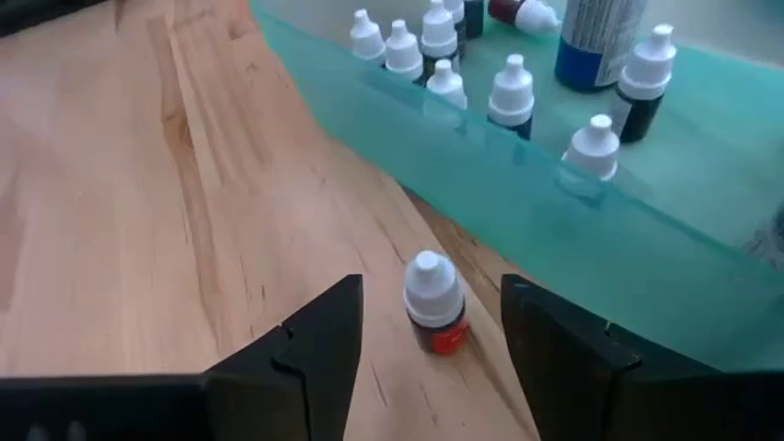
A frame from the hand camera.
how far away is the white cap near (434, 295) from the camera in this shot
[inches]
Maybe 4.4 in.

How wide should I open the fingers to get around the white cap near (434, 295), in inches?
Somewhere near 0.6 in.

